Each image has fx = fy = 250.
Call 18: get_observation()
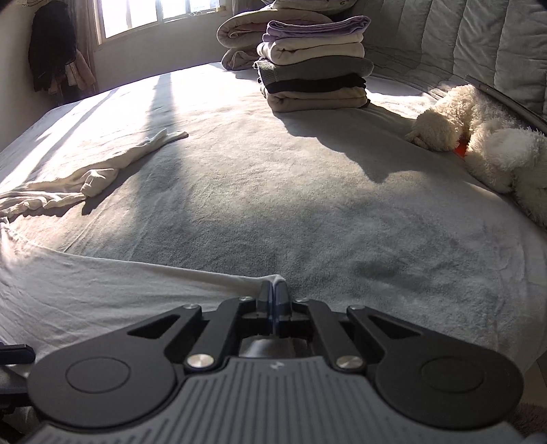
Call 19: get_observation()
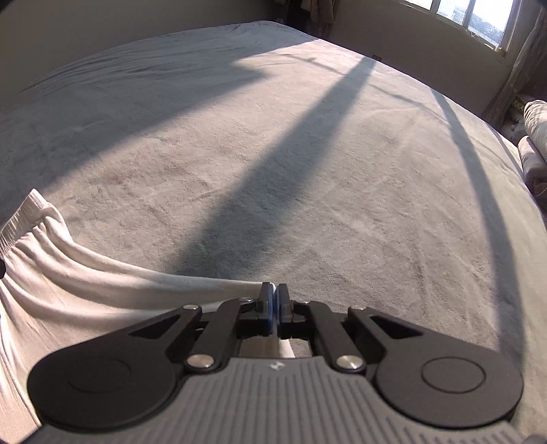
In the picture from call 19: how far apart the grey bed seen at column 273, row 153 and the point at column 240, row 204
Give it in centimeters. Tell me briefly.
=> About 9.4 centimeters.
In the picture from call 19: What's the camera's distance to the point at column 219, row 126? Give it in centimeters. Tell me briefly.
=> 32.0 centimeters or so.
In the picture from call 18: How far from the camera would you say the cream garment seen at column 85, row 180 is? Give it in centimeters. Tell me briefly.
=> Roughly 27.0 centimeters from the viewpoint.
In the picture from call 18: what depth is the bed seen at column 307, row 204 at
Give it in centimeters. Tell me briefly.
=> Estimated at 21.8 centimeters.
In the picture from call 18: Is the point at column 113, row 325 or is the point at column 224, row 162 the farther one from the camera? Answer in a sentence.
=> That would be the point at column 224, row 162.
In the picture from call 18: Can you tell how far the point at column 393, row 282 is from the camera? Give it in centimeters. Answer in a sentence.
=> I'd estimate 15.3 centimeters.
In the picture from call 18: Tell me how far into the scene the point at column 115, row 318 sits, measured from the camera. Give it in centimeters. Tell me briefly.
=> Close to 14.0 centimeters.
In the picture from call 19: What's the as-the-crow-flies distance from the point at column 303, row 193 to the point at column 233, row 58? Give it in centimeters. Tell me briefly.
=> About 53.3 centimeters.
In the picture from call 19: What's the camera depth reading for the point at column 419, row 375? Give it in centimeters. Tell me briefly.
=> 4.5 centimeters, roughly.
